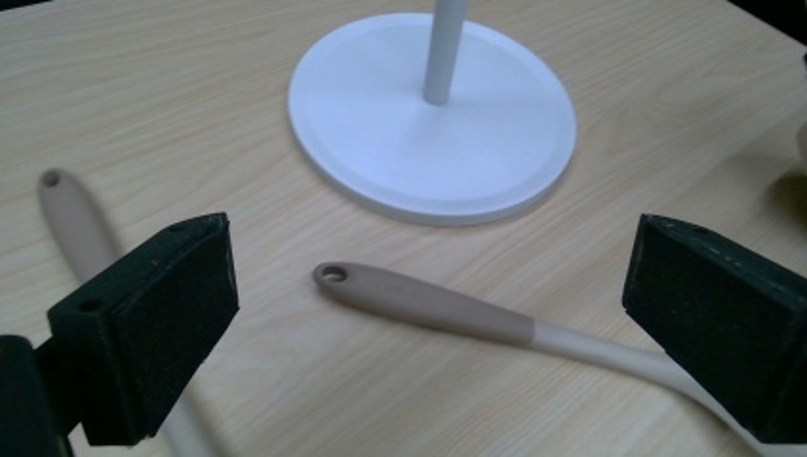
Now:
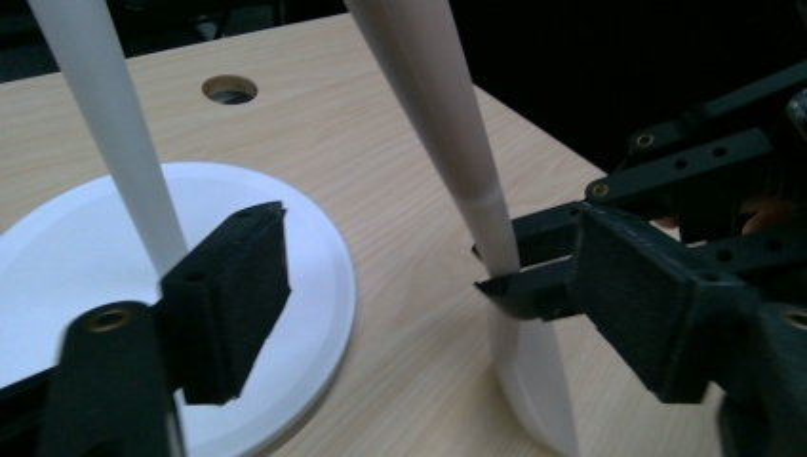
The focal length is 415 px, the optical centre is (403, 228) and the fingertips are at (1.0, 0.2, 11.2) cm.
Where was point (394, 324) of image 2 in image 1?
[606, 152]
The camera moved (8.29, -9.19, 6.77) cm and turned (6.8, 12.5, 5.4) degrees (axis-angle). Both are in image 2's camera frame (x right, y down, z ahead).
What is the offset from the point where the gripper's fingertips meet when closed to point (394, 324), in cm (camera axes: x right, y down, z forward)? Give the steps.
In image 1: (606, 152)
Lens distortion: small
Without the rotation = (606, 152) rotated by (-6.8, -12.5, -5.4) degrees = (496, 193)
Shift in y = 193 - 324 = -131 px
Pixels from centre = 193 - 228 = -35 px
Depth = (focal length · move down - pixels from centre · move ahead) / shift = (415 · (-9.19) - (-35) · 6.77) / (-131) = (-3813.85 - (-236.95)) / (-131) = -3576.9 / (-131) = 27.3 cm
Right of the camera = (x - centre x) · depth / focal length = (394 - 403) · 27.3 / 415 = -0.6 cm
Down from the camera = (y - centre y) · depth / focal length = (324 - 228) · 27.3 / 415 = 6.3 cm
Offset = (right, down, depth) - fingertips = (-0.6, 6.3, 27.3) - (1.0, 0.2, 11.2) = (-1.6, 6.1, 16.1) cm
Between the fingers? no
